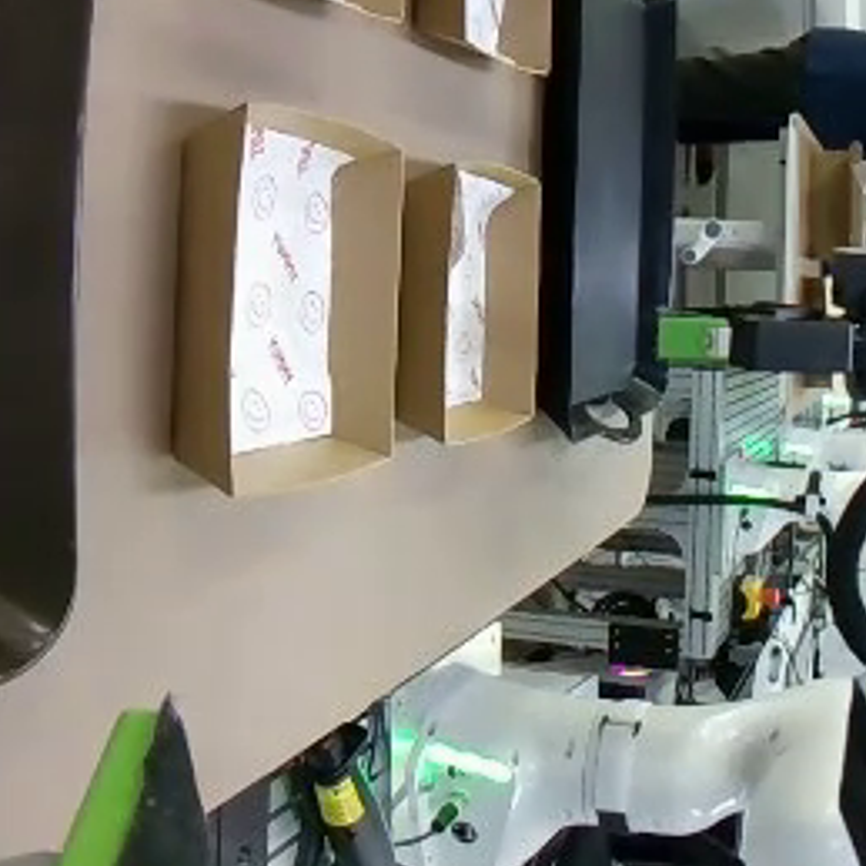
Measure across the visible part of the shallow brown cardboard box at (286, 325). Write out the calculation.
Real size ~ 15.6 cm
Opposite edges: (280, 488), (295, 110)
Size in the image = sqrt((295 - 280)**2 + (488 - 110)**2) = 378 px
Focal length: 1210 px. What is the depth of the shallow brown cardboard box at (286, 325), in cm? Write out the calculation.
Distance = focal length * real size / size in the image = 1210 * 15.6 / 378 = 49.9 cm
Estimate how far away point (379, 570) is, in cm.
60.3
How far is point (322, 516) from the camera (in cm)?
54.2
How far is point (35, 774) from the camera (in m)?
0.35
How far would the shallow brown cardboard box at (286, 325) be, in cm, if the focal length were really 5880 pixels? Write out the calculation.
Distance = focal length * real size / size in the image = 5880 * 15.6 / 378 = 242.7 cm
